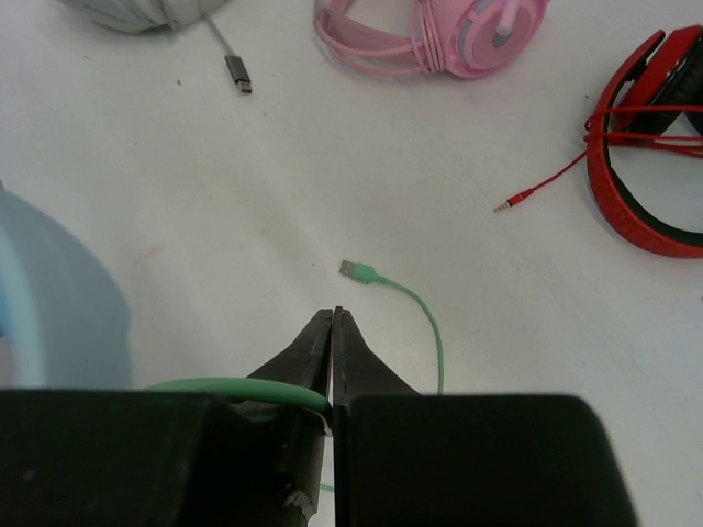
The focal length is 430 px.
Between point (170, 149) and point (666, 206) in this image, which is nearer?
point (666, 206)

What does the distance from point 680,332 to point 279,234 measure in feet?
1.13

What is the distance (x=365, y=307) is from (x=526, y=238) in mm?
153

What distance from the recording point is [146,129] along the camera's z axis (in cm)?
43.9

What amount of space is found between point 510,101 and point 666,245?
0.615 ft

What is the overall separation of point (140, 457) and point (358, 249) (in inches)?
13.97

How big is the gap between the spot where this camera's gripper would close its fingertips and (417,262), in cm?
23.7

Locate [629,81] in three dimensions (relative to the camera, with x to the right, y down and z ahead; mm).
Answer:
(228, -154, 348)

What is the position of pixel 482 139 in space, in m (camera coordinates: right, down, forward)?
(0.123, -0.122, 0.402)

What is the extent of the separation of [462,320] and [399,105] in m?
0.22

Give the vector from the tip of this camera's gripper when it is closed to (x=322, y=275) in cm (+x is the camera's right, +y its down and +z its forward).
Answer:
(-2.0, -1.2, 23.2)

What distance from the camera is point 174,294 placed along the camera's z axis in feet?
1.27

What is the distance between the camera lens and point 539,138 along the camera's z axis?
0.40m

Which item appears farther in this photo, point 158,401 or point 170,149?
point 170,149

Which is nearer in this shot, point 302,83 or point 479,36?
point 479,36

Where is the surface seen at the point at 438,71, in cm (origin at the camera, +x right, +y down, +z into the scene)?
(8.6, -19.7, 42.6)

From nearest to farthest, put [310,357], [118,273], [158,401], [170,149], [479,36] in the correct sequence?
[158,401] → [310,357] → [479,36] → [118,273] → [170,149]

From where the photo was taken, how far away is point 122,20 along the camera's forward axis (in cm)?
43.6

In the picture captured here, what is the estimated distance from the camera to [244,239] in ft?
1.30

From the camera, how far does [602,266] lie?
0.36 m

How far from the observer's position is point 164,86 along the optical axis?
17.78 inches

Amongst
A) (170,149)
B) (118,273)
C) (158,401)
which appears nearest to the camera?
(158,401)

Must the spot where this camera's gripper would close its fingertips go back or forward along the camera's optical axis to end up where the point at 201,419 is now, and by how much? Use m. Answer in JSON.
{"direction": "back", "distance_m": 0.116}

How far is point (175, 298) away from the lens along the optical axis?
1.269ft

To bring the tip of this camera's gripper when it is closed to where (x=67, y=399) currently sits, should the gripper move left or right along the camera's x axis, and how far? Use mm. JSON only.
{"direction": "left", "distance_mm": 16}

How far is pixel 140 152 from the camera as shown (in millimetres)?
432

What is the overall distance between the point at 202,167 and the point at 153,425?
1.394ft
